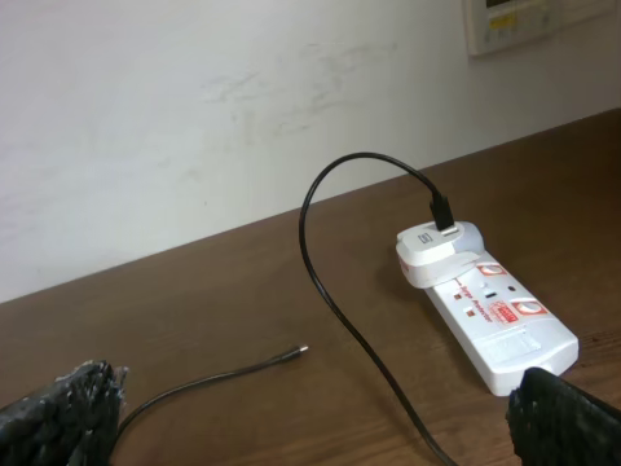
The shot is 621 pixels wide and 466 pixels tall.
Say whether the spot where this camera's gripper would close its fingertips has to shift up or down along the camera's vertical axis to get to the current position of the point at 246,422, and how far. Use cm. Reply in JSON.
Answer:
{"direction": "down", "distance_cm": 10.7}

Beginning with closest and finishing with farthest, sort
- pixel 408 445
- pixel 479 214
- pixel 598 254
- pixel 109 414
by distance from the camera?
pixel 109 414, pixel 408 445, pixel 598 254, pixel 479 214

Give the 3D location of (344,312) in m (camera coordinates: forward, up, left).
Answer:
(0.395, -0.075, -0.032)

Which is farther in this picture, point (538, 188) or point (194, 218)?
point (194, 218)

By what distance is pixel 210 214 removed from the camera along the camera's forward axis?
0.621 metres

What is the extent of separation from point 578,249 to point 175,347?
0.396 meters

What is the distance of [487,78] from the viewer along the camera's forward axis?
0.596 metres

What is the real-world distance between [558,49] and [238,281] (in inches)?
21.86

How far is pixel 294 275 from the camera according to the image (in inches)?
18.74

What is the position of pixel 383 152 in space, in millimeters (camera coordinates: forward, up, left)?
(620, 120, -108)

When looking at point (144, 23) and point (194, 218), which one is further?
point (194, 218)

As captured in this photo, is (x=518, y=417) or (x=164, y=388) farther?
(x=164, y=388)

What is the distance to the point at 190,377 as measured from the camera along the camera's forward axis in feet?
1.235

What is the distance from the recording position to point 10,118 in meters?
0.530

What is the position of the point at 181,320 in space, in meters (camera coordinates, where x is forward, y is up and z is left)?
(0.460, -0.095, 0.140)

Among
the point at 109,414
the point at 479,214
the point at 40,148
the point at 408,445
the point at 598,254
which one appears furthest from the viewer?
the point at 40,148

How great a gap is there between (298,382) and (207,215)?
35.1 cm

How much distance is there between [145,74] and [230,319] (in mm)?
329

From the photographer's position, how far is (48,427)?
7.3cm

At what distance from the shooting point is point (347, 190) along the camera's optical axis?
0.639 meters

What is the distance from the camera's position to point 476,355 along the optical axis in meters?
0.286

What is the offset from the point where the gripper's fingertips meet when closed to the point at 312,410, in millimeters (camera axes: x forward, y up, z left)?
(212, -96, 0)

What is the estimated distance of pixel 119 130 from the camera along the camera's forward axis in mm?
554

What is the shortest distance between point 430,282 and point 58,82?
50.0 cm

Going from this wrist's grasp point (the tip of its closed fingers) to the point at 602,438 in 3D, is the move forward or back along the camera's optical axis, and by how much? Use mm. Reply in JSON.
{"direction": "back", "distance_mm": 28}

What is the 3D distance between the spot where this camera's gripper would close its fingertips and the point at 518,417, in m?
0.047

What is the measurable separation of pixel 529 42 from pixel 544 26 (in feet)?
0.080
